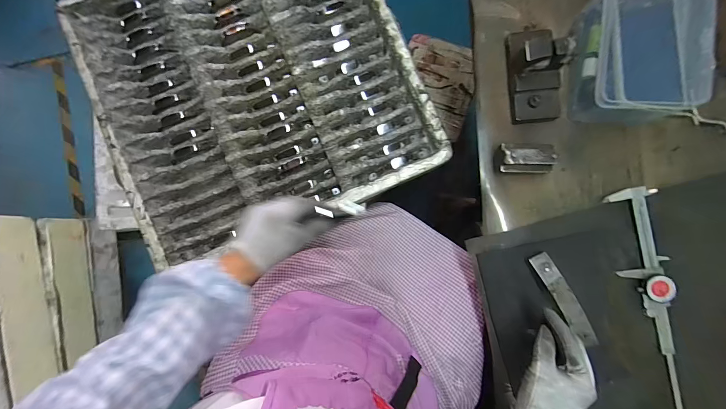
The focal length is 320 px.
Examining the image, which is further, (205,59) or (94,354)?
(205,59)

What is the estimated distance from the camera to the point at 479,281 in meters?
0.476

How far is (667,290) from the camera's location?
435 mm

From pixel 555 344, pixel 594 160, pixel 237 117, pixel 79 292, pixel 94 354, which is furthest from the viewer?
pixel 79 292

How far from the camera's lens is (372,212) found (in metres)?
0.615

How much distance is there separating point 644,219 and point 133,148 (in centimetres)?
83.3

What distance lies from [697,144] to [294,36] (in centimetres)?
65.2

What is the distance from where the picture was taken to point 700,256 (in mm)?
509

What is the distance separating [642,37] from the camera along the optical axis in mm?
442

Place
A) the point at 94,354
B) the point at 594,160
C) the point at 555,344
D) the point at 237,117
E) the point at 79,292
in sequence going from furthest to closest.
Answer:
the point at 79,292
the point at 237,117
the point at 594,160
the point at 555,344
the point at 94,354

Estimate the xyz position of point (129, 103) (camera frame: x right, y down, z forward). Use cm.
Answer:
(-42.5, -18.4, 57.4)

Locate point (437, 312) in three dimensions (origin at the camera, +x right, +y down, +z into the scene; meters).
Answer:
(0.127, 0.182, 0.534)

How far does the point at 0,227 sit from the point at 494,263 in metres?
0.864

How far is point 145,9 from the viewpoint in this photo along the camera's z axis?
1.978 ft

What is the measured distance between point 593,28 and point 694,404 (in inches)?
21.77

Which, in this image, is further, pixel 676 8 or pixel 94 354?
pixel 676 8

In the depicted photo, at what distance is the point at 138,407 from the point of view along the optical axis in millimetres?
329

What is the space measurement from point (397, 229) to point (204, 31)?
0.510m

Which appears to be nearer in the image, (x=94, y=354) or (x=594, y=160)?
(x=94, y=354)

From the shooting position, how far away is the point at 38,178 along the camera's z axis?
1688mm

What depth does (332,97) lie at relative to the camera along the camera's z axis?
1.834ft

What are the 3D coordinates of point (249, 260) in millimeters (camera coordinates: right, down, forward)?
(-138, 68, 384)

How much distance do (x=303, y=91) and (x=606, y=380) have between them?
0.659 meters
